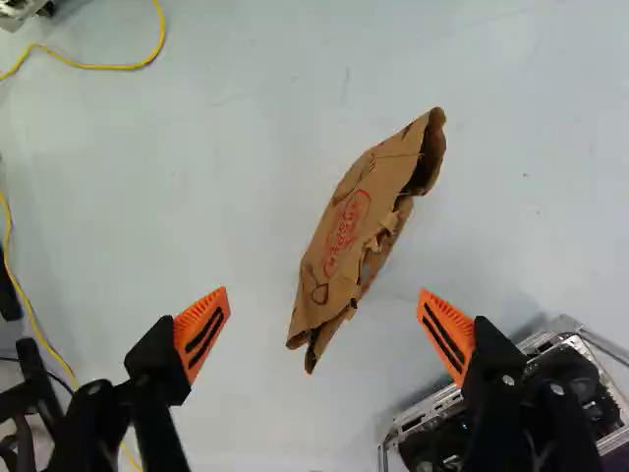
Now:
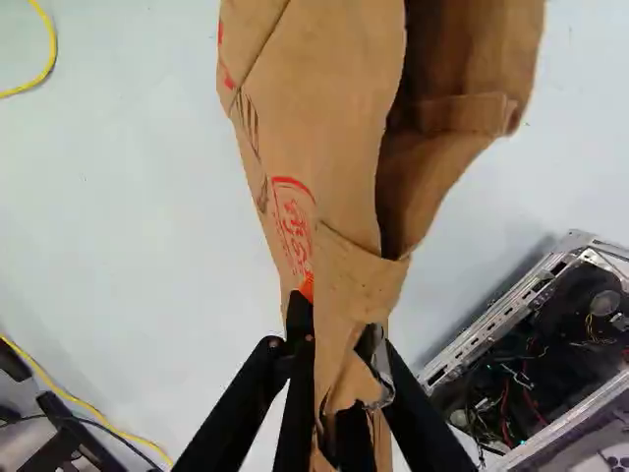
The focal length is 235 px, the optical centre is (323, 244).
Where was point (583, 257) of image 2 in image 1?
[569, 342]
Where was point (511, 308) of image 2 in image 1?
hidden
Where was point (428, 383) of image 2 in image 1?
[402, 429]
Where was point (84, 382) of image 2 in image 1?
[69, 337]
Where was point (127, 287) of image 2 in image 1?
[148, 259]
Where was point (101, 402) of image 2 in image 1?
[77, 363]
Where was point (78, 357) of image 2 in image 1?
[74, 312]
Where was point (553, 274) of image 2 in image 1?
[539, 351]
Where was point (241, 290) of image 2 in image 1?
[251, 290]
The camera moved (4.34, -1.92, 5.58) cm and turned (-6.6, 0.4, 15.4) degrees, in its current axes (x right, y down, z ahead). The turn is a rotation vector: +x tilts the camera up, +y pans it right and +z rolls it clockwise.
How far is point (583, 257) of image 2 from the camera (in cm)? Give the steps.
In image 1: (569, 342)
Lens distortion: too large to triangulate
Depth ≈ 44.5 cm
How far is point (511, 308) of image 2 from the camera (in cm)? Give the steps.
In image 1: hidden, so can't triangulate
Depth ≈ 51.5 cm
